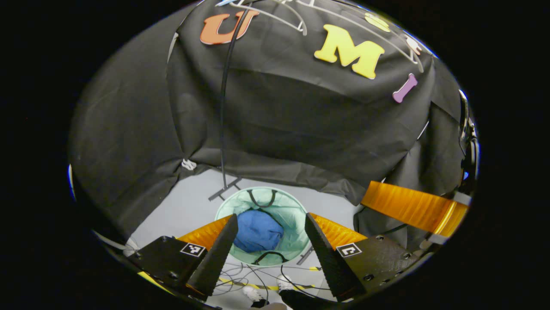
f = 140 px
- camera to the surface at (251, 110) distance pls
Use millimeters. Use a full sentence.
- The depth of the surface at (251, 110) is 634 mm.
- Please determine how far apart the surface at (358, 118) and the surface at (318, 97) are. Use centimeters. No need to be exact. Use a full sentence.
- The estimated distance from the surface at (318, 97) to the surface at (358, 118) is 25 cm.
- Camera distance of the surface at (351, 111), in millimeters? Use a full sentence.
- From the viewpoint of this photo, the surface at (351, 111) is 563 mm away.
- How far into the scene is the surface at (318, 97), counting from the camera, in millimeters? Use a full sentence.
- The surface at (318, 97) has a depth from the camera of 547 mm.
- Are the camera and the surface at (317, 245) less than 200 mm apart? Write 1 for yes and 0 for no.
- 1
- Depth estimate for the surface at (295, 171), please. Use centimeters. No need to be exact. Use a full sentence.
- From where the picture was taken, the surface at (295, 171) is about 87 cm away.
